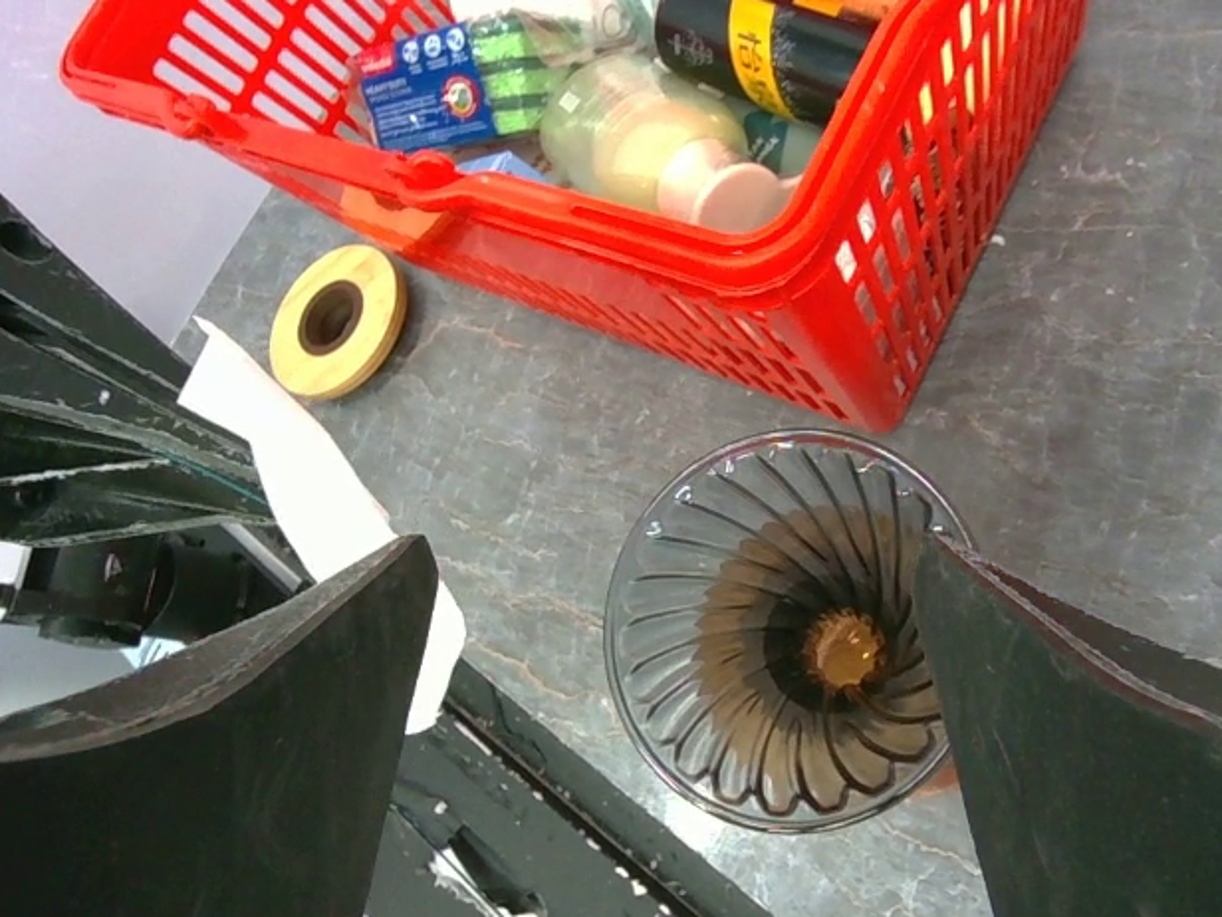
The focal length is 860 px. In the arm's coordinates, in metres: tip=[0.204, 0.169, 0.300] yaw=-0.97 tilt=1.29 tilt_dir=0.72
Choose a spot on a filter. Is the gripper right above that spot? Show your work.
Filter: at (770, 679)
Going straight down, the gripper lands at: (871, 670)
Error right in the image ≈ -0.030 m
Error up in the image ≈ -0.003 m
Image right, in the arm's axes = (cos(yaw), sin(yaw)) = (cos(-0.97), sin(-0.97)) = (0.565, -0.825)
Image up, in the arm's axes = (-sin(yaw), cos(yaw)) = (0.825, 0.565)
Move = error right × image right + error up × image up = -0.030 × (0.565, -0.825) + (-0.003) × (0.825, 0.565) = (-0.019, 0.023) m
Target = tip + move = (0.204, 0.169) + (-0.019, 0.023) = (0.185, 0.192) m
Length of the move = √((-0.019)² + 0.023²) = 0.030 m
Lined up (within 0.02 m)? 0.030 ≥ 0.02, so no
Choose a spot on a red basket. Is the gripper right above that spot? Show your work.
Red basket: at (899, 209)
Going straight down, the gripper lands at: (871, 670)
Error right in the image ≈ 0.032 m
Error up in the image ≈ 0.150 m
Image right, in the arm's axes = (cos(yaw), sin(yaw)) = (cos(-0.97), sin(-0.97)) = (0.565, -0.825)
Image up, in the arm's axes = (-sin(yaw), cos(yaw)) = (0.825, 0.565)
Move = error right × image right + error up × image up = 0.032 × (0.565, -0.825) + 0.150 × (0.825, 0.565) = (0.142, 0.058) m
Target = tip + move = (0.204, 0.169) + (0.142, 0.058) = (0.346, 0.227) m
Length of the move = √(0.142² + 0.058²) = 0.153 m
Lined up (within 0.02 m)? 0.153 ≥ 0.02, so no
